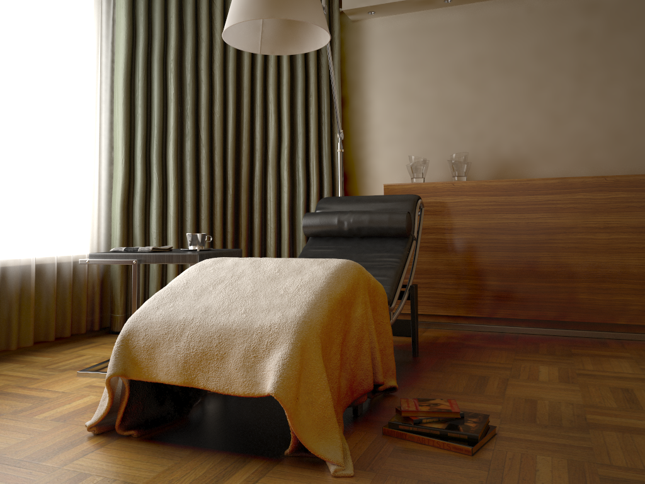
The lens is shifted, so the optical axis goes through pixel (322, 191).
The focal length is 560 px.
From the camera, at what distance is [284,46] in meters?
2.54

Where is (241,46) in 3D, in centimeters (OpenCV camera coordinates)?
(-36, -64, 246)

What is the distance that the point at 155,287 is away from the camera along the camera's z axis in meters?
3.34

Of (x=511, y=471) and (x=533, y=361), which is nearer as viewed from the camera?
(x=511, y=471)

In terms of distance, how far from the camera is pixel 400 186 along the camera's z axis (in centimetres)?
352

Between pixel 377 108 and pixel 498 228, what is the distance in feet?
4.27

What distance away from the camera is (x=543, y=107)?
365 centimetres

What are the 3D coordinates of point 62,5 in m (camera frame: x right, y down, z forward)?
(-1.45, -1.04, 3.11)

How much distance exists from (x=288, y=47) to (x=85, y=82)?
1.39 metres

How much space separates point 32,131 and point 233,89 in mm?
1252

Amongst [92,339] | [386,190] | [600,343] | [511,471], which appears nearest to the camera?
[511,471]

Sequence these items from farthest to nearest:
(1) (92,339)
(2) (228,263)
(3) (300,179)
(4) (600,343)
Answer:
(3) (300,179) > (1) (92,339) > (4) (600,343) > (2) (228,263)

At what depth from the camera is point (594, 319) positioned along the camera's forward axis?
3.08 meters

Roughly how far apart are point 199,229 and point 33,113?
3.77 ft

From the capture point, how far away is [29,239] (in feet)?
9.26

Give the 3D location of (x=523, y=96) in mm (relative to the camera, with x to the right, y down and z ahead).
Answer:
(1334, -633, 3700)

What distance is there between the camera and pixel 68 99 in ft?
10.2

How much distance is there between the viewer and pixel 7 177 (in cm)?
276

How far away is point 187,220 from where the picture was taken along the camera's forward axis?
3.45 metres

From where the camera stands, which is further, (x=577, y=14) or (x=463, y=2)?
(x=463, y=2)

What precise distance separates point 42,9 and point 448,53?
8.39 ft

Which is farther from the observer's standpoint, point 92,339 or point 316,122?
point 316,122

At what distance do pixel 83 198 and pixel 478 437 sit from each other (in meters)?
2.50
